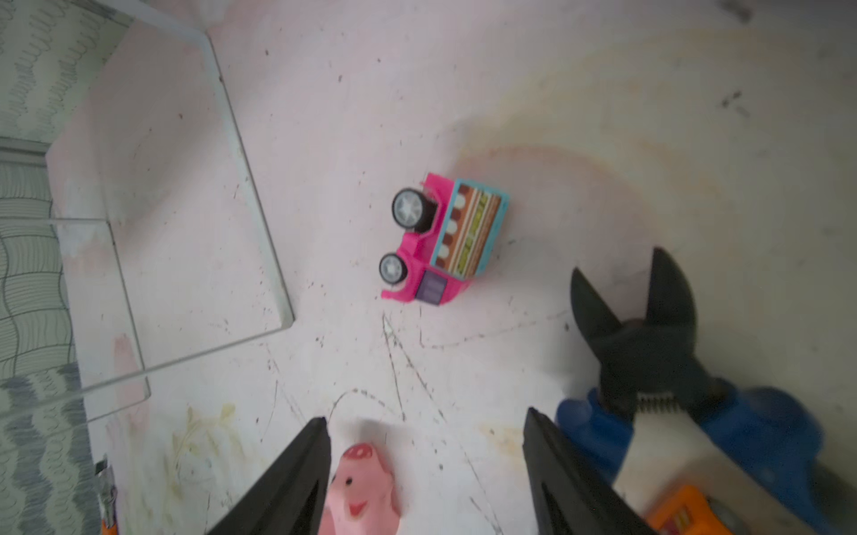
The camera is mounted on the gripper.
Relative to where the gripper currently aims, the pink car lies 0.008 metres to the right and 0.055 metres up.
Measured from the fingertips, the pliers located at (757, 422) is 0.082 metres away.
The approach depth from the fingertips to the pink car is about 0.034 metres.
